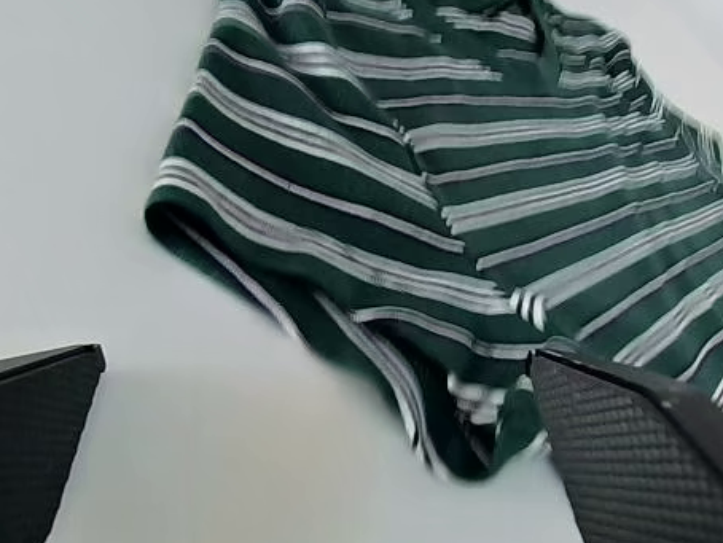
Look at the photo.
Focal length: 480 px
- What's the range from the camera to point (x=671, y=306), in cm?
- It's 28.0 centimetres away.
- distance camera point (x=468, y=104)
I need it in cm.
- Point (x=468, y=104) sits about 27.3 centimetres away.
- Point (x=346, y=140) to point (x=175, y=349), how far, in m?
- About 0.104 metres.
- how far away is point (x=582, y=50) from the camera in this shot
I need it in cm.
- It's about 40.1 centimetres away.
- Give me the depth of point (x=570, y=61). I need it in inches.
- I'd estimate 15.0 inches.
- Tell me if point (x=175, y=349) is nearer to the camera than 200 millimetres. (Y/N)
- Y
